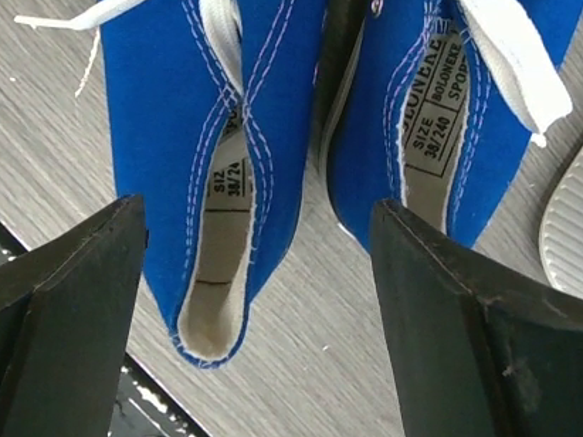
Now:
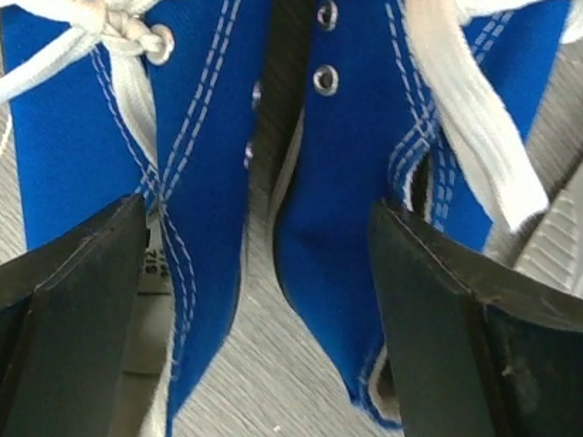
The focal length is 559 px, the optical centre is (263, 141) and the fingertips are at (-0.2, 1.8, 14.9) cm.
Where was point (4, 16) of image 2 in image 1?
out of view
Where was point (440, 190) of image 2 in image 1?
[477, 103]
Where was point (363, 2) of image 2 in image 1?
out of view
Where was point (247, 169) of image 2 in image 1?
[313, 86]
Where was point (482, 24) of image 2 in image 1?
out of view
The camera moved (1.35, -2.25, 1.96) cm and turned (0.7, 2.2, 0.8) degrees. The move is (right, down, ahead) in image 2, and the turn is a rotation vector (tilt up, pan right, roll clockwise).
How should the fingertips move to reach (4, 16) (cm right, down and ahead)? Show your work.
Same point in image 1: out of view, so can't triangulate
Estimated depth ≈ 15.6 cm
Right of the camera = (x - centre x) × depth / focal length = (4 - 263) × 15.6 / 559 = -7.2 cm
Down from the camera = (y - centre y) × depth / focal length = (16 - 141) × 15.6 / 559 = -3.5 cm
From the fingertips = (right, down, depth) - fingertips = (-7.2, -3.5, 15.6) - (-0.2, 1.8, 14.9) = (-7.0, -5.3, 0.7) cm
Would the fingertips close on that exact spot? no
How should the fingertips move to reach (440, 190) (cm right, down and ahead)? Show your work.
Same point in image 1: (477, 103)
Lens distortion: small
With the camera's turn undone = (477, 103) rotated by (-0.7, -2.2, -0.8) degrees = (452, 108)
Parallax in y = 108 - 190 = -82 px
Pixels from centre = 108 - 141 = -33 px
Depth = (focal length × move down - pixels from centre × move ahead) / parallax = (559 × (-2.25) - (-33) × 1.96) / (-82) = (-1257.75 - (-64.68)) / (-82) = -1193.07 / (-82) = 14.5 cm
Right of the camera = (x - centre x) × depth / focal length = (440 - 263) × 14.5 / 559 = 4.6 cm
Down from the camera = (y - centre y) × depth / focal length = (190 - 141) × 14.5 / 559 = 1.3 cm
From the fingertips = (right, down, depth) - fingertips = (4.6, 1.3, 14.5) - (-0.2, 1.8, 14.9) = (4.8, -0.5, -0.4) cm
Would the fingertips close on that exact spot? maybe
